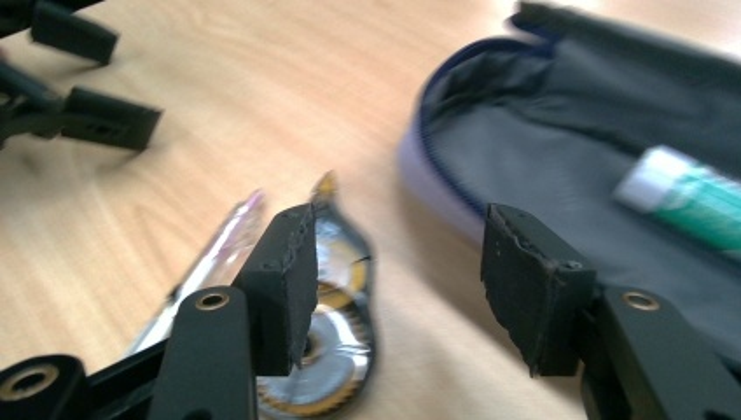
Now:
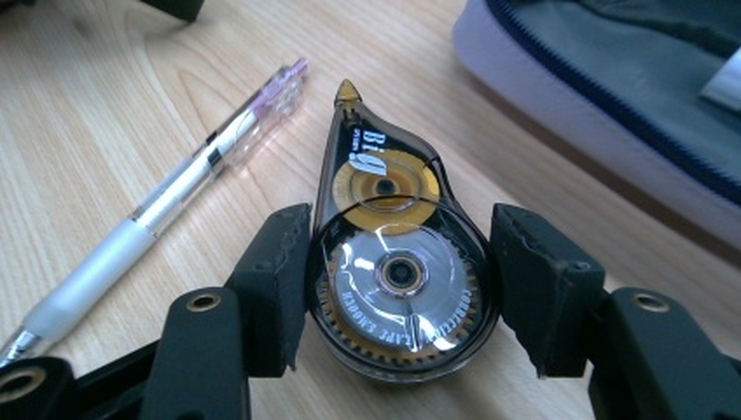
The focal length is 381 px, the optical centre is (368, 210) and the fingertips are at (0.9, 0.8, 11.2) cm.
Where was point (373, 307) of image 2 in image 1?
out of view
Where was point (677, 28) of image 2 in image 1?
[591, 131]
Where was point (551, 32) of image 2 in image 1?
[478, 147]
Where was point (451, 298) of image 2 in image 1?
out of view
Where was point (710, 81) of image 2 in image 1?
[620, 184]
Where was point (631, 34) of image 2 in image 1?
[553, 138]
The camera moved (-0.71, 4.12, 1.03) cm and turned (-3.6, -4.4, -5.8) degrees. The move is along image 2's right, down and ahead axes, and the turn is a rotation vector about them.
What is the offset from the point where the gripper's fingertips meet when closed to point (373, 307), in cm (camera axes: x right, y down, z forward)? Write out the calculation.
Match in image 1: out of view, so can't triangulate
Estimated depth ≈ 8.5 cm
Right of the camera = (x - centre x) · depth / focal length = (373 - 368) · 8.5 / 381 = 0.1 cm
Down from the camera = (y - centre y) · depth / focal length = (307 - 210) · 8.5 / 381 = 2.2 cm
Offset = (right, down, depth) - fingertips = (0.1, 2.2, 8.5) - (0.9, 0.8, 11.2) = (-0.8, 1.4, -2.7) cm
Would closing now pinch that exact spot? maybe
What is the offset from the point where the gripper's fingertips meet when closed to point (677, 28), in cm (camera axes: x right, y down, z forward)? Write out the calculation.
Match in image 1: (591, 131)
Lens distortion: small
Without the rotation = (591, 131) rotated by (3.6, 4.4, 5.8) degrees = (644, 127)
Disparity in y = 127 - 28 = 99 px
Pixels from centre = 127 - 210 = -83 px
Depth = (focal length · move down - pixels from centre · move ahead) / disparity = (381 · 4.12 - (-83) · 1.03) / 99 = (1569.72 - (-85.49)) / 99 = 1655.21 / 99 = 16.7 cm
Right of the camera = (x - centre x) · depth / focal length = (677 - 368) · 16.7 / 381 = 13.5 cm
Down from the camera = (y - centre y) · depth / focal length = (28 - 210) · 16.7 / 381 = -8.0 cm
Offset = (right, down, depth) - fingertips = (13.5, -8.0, 16.7) - (0.9, 0.8, 11.2) = (12.6, -8.8, 5.5) cm
Would closing now pinch that exact spot? no
